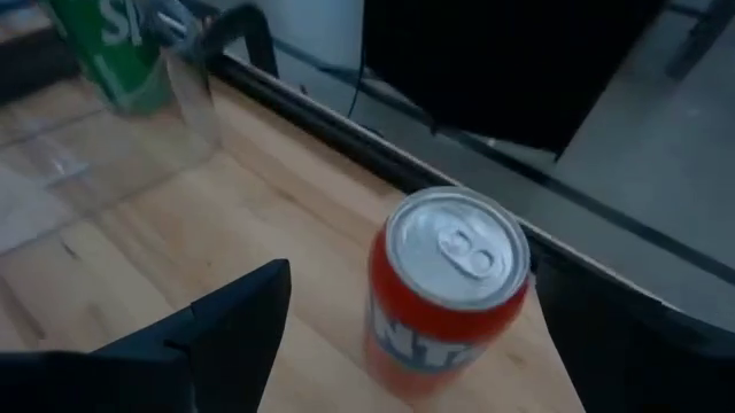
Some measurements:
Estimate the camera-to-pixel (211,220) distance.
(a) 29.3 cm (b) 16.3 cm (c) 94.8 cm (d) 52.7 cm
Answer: (a) 29.3 cm
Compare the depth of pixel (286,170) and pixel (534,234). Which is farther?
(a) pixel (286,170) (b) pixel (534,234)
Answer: (a) pixel (286,170)
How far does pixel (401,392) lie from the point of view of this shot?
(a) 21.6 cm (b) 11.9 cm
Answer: (a) 21.6 cm
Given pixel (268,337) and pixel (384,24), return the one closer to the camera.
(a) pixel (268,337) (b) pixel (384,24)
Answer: (a) pixel (268,337)
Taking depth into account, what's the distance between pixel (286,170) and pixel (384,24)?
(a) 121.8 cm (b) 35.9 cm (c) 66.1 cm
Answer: (a) 121.8 cm
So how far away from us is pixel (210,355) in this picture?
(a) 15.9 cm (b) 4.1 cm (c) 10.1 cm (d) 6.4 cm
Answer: (d) 6.4 cm
